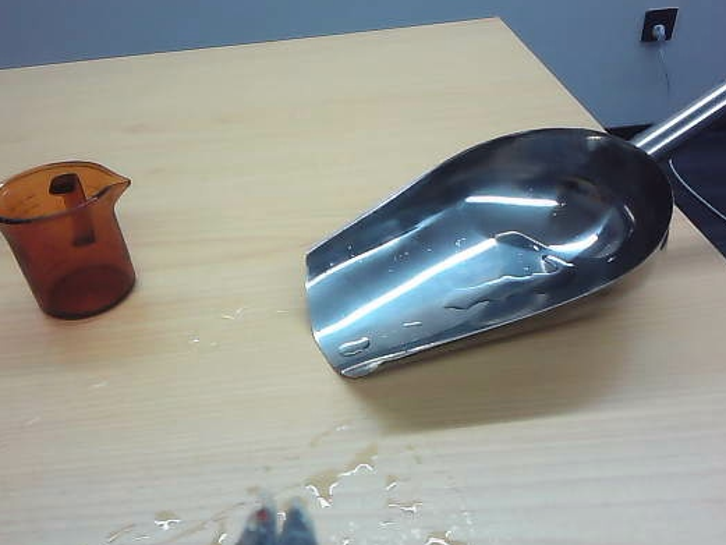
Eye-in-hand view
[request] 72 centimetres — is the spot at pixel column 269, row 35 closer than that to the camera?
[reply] nope
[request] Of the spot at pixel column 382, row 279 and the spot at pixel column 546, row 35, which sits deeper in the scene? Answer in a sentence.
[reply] Looking at the spot at pixel column 382, row 279 and the spot at pixel column 546, row 35, the one further back is the spot at pixel column 546, row 35.
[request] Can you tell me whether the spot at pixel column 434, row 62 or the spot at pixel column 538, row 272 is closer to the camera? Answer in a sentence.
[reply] Looking at the spot at pixel column 434, row 62 and the spot at pixel column 538, row 272, what sits nearer the lens is the spot at pixel column 538, row 272.
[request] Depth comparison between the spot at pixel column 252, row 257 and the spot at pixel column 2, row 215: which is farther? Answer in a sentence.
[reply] Looking at the spot at pixel column 252, row 257 and the spot at pixel column 2, row 215, the one further back is the spot at pixel column 252, row 257.
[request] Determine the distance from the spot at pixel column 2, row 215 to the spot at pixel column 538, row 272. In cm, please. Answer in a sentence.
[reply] The estimated distance from the spot at pixel column 538, row 272 to the spot at pixel column 2, row 215 is 25.5 centimetres.
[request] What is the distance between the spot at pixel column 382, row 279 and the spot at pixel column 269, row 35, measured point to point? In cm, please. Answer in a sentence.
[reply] The spot at pixel column 382, row 279 and the spot at pixel column 269, row 35 sit about 154.6 centimetres from each other.
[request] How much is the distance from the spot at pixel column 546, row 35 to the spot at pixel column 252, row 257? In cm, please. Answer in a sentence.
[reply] The direct distance between the spot at pixel column 546, row 35 and the spot at pixel column 252, row 257 works out to 165.4 centimetres.
